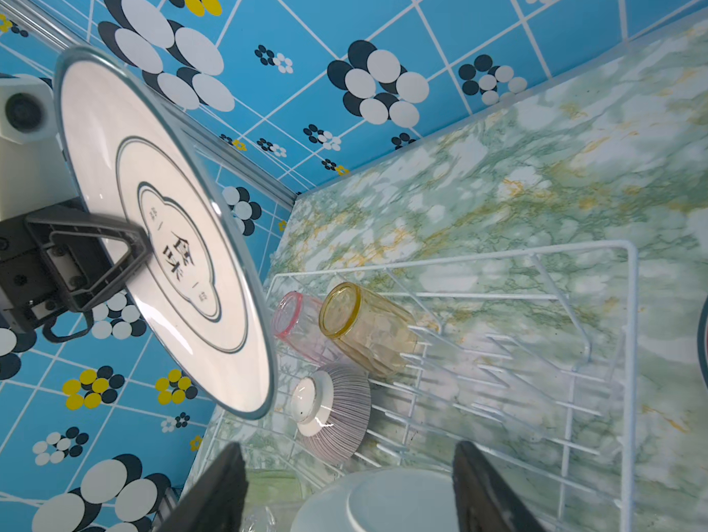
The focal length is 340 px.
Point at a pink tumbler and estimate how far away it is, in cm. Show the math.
Position in the image: (297, 313)
Opposite edges: (287, 293), (317, 365)
Size in pixels = sqrt((317 - 287)^2 + (365 - 293)^2) = 78 px
Physical size ≈ 9.9 cm
Distance = focal length * physical size / size in pixels = 340 * 9.9 / 78 = 43.2 cm
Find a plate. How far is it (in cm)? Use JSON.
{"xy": [143, 180], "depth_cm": 17.7}
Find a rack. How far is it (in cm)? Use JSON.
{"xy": [516, 379], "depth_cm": 32.2}
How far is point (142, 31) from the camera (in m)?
0.64
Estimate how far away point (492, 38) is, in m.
0.46
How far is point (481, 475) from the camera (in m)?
0.08
